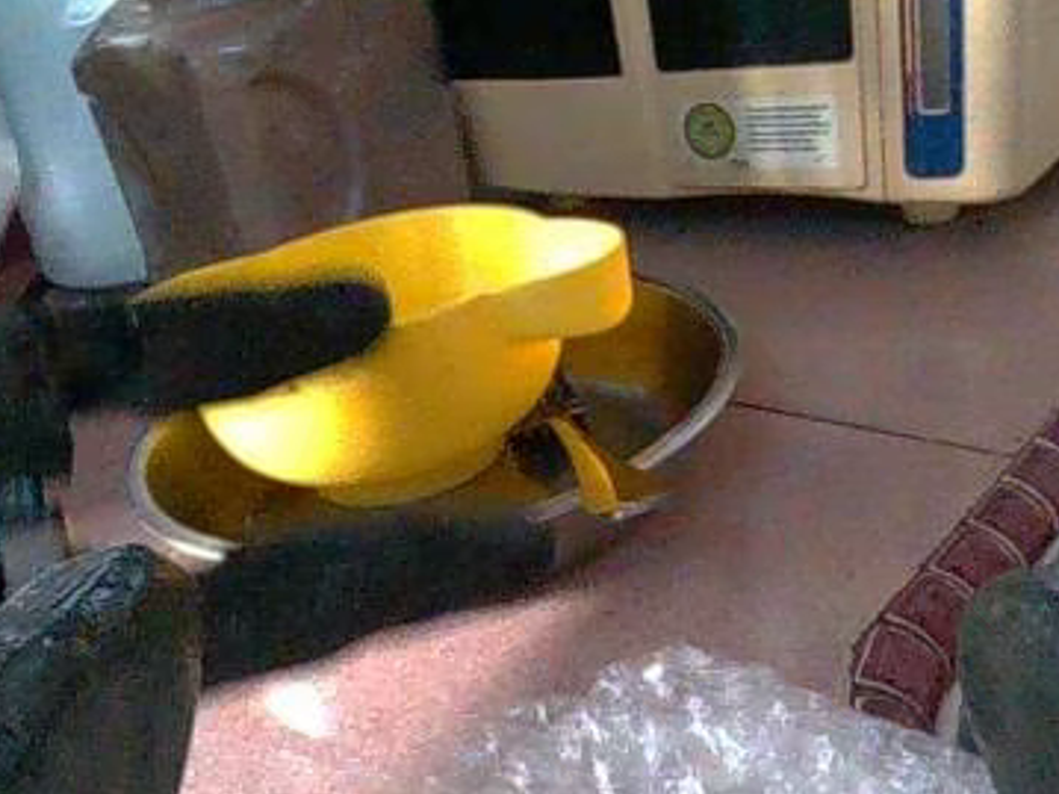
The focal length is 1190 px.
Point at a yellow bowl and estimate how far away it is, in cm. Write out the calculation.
Position in the image: (393, 447)
Edges: (203, 415), (633, 288)
Size in pixels = √((633 - 203)² + (415 - 288)²) = 448 px
True size ≈ 10.9 cm
Depth = focal length × true size / size in pixels = 1190 × 10.9 / 448 = 29.0 cm
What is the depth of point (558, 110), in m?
0.440
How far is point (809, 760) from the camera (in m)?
0.162
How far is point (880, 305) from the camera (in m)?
0.363
